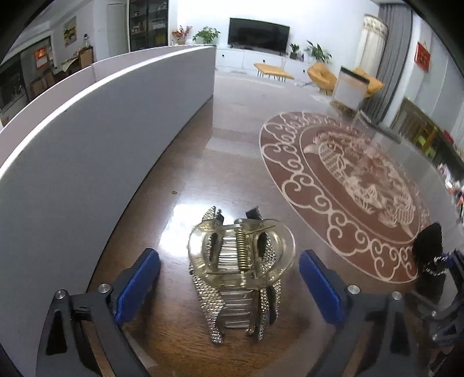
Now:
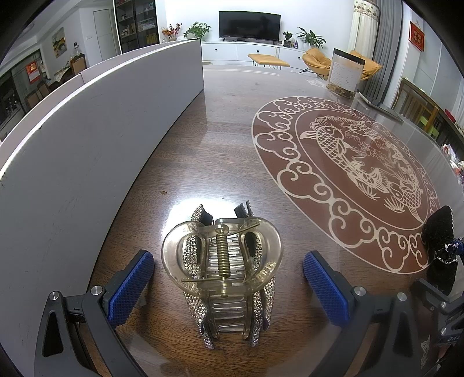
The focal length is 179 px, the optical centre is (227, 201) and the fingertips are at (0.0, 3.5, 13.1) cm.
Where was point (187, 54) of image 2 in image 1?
[202, 60]
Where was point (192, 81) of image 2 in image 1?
[203, 87]
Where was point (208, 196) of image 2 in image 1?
[218, 199]
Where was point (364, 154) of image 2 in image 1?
[362, 170]
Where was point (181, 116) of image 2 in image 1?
[191, 120]
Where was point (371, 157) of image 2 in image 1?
[368, 174]
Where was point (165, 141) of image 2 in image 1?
[175, 143]
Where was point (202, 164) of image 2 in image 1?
[212, 169]
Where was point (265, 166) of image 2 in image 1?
[271, 176]
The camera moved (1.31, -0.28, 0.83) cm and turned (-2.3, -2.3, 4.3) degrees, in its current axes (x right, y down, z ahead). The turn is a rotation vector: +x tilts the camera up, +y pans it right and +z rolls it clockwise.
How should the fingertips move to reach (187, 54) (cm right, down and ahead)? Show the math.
In image 1: (202, 60)
Lens distortion: too large to triangulate
Estimated depth ~ 18.2 cm
Right of the camera ~ -5.5 cm
Down from the camera ~ -20.3 cm
Offset = (right, down, depth) - fingertips = (-5.5, -20.3, 18.2) - (0.0, 3.5, 13.1) = (-5.5, -23.8, 5.1) cm
Between the fingers? no
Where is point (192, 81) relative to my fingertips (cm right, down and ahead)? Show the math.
In image 1: (203, 87)
Lens distortion: too large to triangulate
Estimated depth ~ 22.8 cm
Right of the camera ~ -5.4 cm
Down from the camera ~ -18.5 cm
Offset = (right, down, depth) - fingertips = (-5.4, -18.5, 22.8) - (0.0, 3.5, 13.1) = (-5.4, -22.0, 9.7) cm
Between the fingers? no
